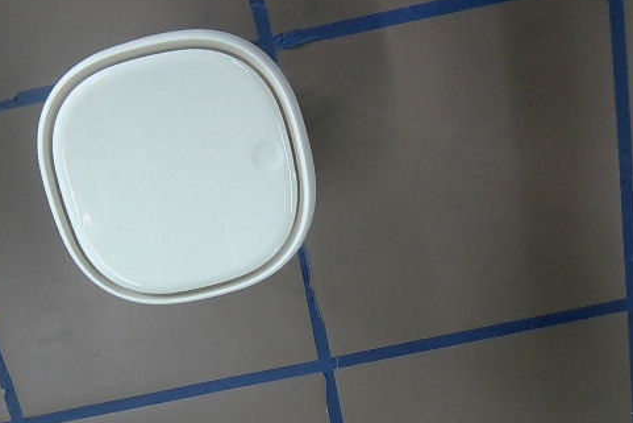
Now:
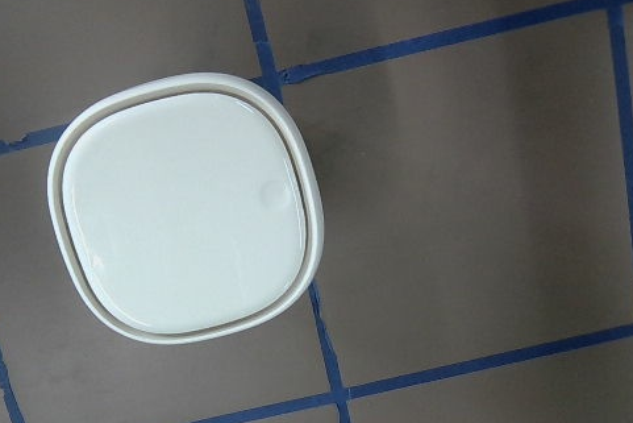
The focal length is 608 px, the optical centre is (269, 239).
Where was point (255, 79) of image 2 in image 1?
[251, 41]
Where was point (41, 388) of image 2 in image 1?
[29, 350]
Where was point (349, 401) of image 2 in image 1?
[336, 370]
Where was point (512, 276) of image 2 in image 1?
[502, 249]
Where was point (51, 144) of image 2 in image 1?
[42, 102]
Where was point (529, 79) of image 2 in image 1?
[527, 51]
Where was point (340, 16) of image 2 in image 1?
out of view
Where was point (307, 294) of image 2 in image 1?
[297, 260]
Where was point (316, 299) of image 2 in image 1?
[306, 268]
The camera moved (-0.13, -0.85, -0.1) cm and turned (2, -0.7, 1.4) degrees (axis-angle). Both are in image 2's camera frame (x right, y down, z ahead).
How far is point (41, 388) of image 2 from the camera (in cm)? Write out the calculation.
Same point in image 1: (29, 350)
Lens distortion: small
Corrected for the turn = (29, 350) rotated by (-2, 0.7, -1.4) degrees = (39, 377)
Parallax in y = 377 - 388 = -11 px
Pixels from centre = 377 - 239 = 138 px
Depth = (focal length · move down - pixels from centre · move ahead) / parallax = (608 · (-0.85) - 138 · (-0.1)) / (-11) = (-516.8 - (-13.8)) / (-11) = -503 / (-11) = 45.7 cm
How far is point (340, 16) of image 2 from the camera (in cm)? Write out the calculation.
Same point in image 1: out of view, so can't triangulate
Depth ≈ 40.6 cm
